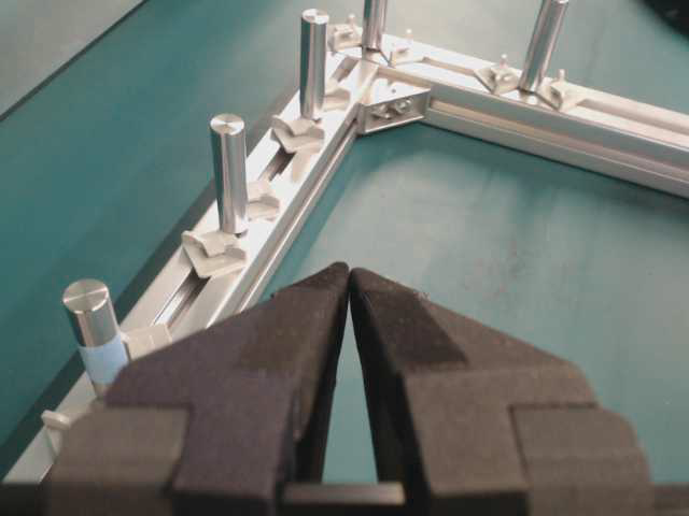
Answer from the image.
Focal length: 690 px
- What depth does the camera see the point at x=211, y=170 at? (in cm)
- around 33.9cm
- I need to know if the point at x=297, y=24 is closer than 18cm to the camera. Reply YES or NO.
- NO
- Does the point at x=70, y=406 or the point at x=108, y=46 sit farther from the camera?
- the point at x=108, y=46
